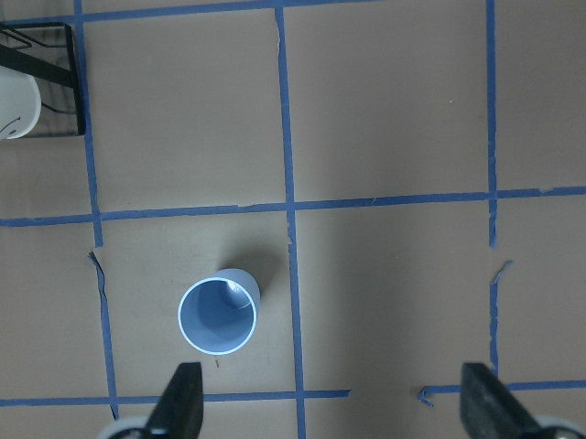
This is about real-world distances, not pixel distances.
What is the distance between point (458, 329) and point (108, 313), measured point to point? Answer: Around 0.432 metres.
I want to know how far point (155, 243) is from the camera. Answer: Looks like 0.522 metres.
please estimate depth for point (233, 58) Answer: Its depth is about 0.497 metres.
the depth at point (458, 329)? Answer: 0.516 metres from the camera.
How far does point (108, 313) lie from the point of view of this shot? Answer: Roughly 0.532 metres.
Has point (515, 146) got more than 0.3 metres of space between it and the camera? Answer: Yes.
